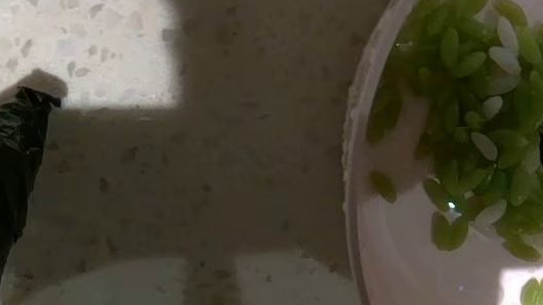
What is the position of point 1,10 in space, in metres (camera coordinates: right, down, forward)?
(-0.062, -0.032, 0.150)

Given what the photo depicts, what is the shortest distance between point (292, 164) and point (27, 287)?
0.238 feet

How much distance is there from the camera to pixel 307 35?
16.2 centimetres

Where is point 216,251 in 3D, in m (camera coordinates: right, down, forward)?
(-0.014, 0.025, 0.169)

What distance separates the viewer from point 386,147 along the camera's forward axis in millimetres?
165

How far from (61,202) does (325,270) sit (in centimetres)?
6.9

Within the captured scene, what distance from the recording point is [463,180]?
16.6 centimetres

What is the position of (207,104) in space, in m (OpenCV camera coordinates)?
(-0.016, -0.011, 0.162)

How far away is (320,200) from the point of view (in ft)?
0.56

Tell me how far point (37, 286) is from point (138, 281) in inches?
0.99

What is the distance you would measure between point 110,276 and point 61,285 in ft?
0.04

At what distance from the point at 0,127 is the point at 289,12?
0.240ft

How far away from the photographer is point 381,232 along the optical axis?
0.16 metres

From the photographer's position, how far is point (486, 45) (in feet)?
0.53

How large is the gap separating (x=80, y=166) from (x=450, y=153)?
9.0cm

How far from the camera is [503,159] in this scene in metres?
0.16

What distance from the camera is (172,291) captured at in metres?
0.17

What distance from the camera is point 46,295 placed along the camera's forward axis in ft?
0.53
